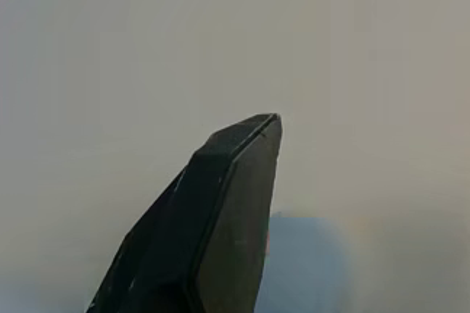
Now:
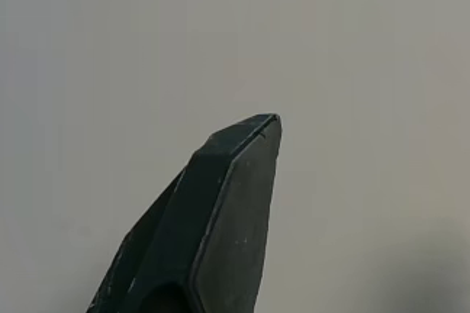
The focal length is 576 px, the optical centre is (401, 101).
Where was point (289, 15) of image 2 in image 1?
out of view
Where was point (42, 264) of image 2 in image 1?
out of view
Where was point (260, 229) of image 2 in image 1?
on the gripper
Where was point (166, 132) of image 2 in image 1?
out of view
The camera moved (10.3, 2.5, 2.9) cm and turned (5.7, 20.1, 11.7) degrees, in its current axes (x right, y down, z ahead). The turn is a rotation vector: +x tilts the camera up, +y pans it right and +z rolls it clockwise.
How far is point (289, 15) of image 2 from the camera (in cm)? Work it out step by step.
Match in image 1: out of view, so can't triangulate
Depth by eye: about 24.6 cm
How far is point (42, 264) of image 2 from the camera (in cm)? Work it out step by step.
Match in image 1: out of view, so can't triangulate
Depth by eye: about 16.3 cm
